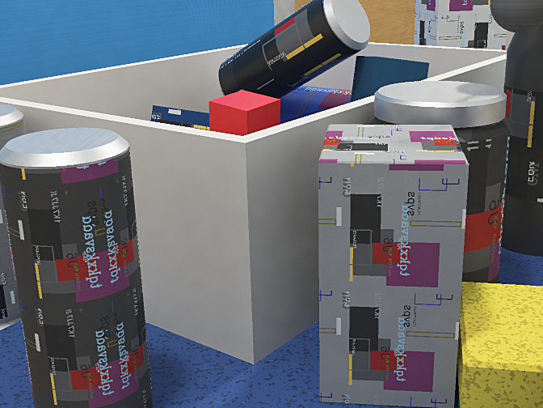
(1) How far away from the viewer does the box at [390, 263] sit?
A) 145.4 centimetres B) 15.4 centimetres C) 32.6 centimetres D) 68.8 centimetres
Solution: C)
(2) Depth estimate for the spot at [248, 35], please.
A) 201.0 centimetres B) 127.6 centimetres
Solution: B)
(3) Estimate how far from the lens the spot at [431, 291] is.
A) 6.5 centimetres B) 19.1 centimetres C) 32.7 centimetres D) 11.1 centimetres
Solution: C)
